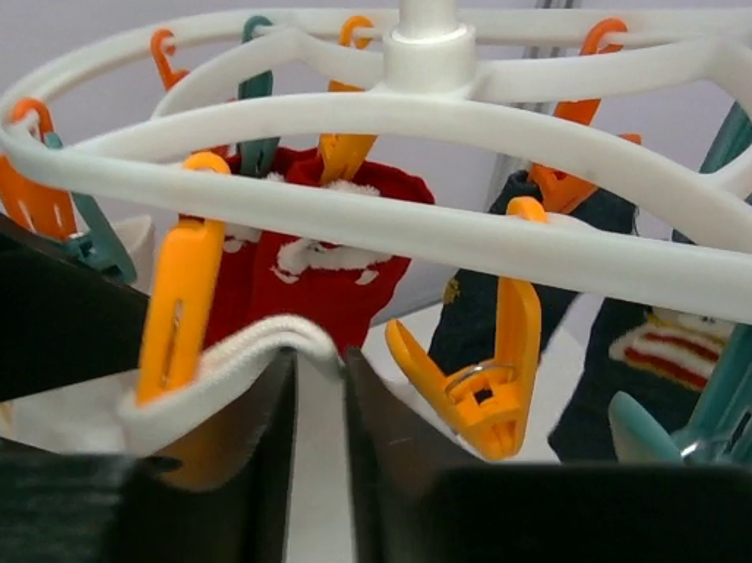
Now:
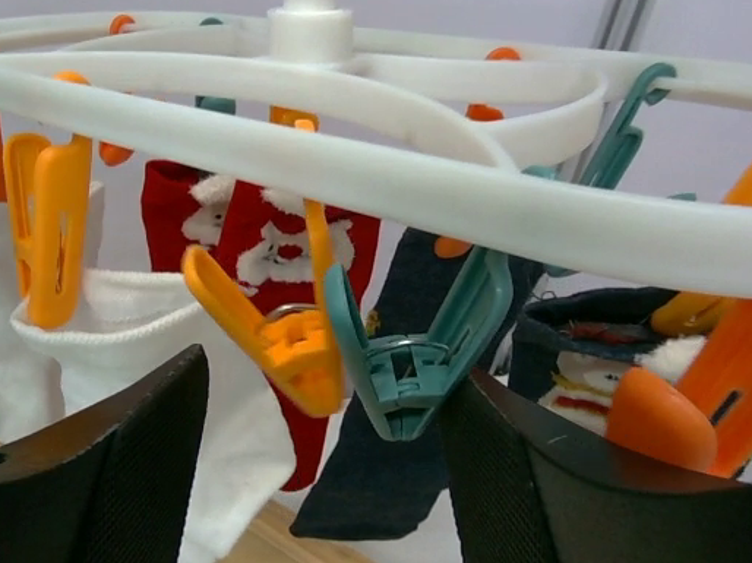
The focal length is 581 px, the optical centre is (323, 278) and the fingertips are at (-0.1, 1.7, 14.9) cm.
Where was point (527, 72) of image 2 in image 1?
[661, 57]
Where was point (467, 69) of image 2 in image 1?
[598, 66]
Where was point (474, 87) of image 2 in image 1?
[605, 83]
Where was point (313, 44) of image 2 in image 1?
[445, 72]
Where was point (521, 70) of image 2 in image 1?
[655, 57]
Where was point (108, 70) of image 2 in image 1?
[217, 127]
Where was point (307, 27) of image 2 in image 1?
[438, 54]
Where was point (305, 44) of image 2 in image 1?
[435, 73]
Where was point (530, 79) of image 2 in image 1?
[663, 64]
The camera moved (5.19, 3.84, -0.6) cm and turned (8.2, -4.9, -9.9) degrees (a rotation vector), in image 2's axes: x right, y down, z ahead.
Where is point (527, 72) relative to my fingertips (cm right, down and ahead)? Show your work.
In image 1: (661, 57)
Lens distortion: small
Without the rotation = (661, 57) rotated by (-8.2, 4.9, 9.9) degrees = (744, 204)
Parallax in x = 744 - 527 = 217 px
Pixels from centre = 744 - 323 = 421 px
Depth = (focal length * move right - pixels from centre * move ahead) / parallax = (581 * 5.19 - 421 * (-0.6)) / 217 = (3015.39 - (-252.6)) / 217 = 3267.99 / 217 = 15.1 cm
Right of the camera = (x - centre x) * depth / focal length = (527 - 323) * 15.1 / 581 = 5.3 cm
Down from the camera = (y - centre y) * depth / focal length = (72 - 278) * 15.1 / 581 = -5.4 cm
From the fingertips = (right, down, depth) - fingertips = (5.3, -5.4, 15.1) - (-0.1, 1.7, 14.9) = (5.4, -7.1, 0.2) cm
Between the fingers? no
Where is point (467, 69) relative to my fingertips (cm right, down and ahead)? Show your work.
In image 1: (598, 66)
Lens distortion: small
Without the rotation = (598, 66) rotated by (-8.2, 4.9, 9.9) degrees = (676, 203)
Parallax in x = 676 - 467 = 209 px
Pixels from centre = 676 - 323 = 353 px
Depth = (focal length * move right - pixels from centre * move ahead) / parallax = (581 * 5.19 - 353 * (-0.6)) / 209 = (3015.39 - (-211.8)) / 209 = 3227.19 / 209 = 15.4 cm
Right of the camera = (x - centre x) * depth / focal length = (467 - 323) * 15.4 / 581 = 3.8 cm
Down from the camera = (y - centre y) * depth / focal length = (69 - 278) * 15.4 / 581 = -5.5 cm
From the fingertips = (right, down, depth) - fingertips = (3.8, -5.5, 15.4) - (-0.1, 1.7, 14.9) = (3.9, -7.2, 0.5) cm
Between the fingers? no
